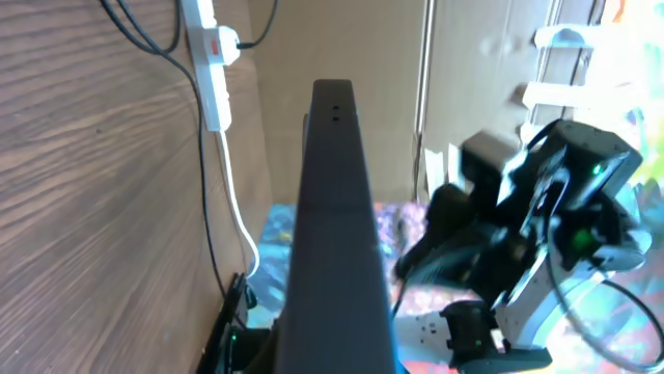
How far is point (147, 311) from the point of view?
35.4 centimetres

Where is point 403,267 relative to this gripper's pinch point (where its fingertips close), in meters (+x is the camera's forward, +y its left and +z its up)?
(0.161, -0.054, -0.027)

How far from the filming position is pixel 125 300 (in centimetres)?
31.8

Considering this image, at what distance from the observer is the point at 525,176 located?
23.6 centimetres

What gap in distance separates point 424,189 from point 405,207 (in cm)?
8.3

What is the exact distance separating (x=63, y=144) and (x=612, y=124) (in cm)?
124.4

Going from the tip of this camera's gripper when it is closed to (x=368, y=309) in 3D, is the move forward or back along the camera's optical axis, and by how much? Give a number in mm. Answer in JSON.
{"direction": "back", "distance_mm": 43}

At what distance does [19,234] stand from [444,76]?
0.905 metres

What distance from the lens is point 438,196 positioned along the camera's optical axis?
0.298 m

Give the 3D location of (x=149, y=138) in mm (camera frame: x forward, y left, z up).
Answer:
(367, 200, 53)

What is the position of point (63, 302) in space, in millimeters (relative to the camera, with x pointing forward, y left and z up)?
(247, 199, -85)

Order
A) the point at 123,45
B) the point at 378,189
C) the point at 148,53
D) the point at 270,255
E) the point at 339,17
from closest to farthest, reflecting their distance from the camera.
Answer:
the point at 123,45
the point at 148,53
the point at 339,17
the point at 378,189
the point at 270,255

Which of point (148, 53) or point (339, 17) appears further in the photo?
point (339, 17)

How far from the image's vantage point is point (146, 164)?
0.361 m

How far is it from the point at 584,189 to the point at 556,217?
61mm

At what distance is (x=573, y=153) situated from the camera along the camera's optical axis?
0.878 ft

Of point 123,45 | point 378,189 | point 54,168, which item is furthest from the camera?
point 378,189

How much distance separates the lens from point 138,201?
34.5cm

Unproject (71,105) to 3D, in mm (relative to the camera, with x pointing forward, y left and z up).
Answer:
(258, 202, 63)

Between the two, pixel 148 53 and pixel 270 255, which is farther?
pixel 270 255

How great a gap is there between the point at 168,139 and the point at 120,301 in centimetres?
19.1

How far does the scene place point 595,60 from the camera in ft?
2.913

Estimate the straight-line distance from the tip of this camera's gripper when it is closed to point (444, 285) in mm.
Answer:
208

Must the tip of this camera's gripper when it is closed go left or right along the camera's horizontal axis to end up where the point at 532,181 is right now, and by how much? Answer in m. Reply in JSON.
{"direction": "right", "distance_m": 0.143}

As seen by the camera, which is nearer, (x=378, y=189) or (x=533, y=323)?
(x=533, y=323)

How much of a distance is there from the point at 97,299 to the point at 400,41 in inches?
32.52

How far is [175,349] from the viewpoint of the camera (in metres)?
0.413
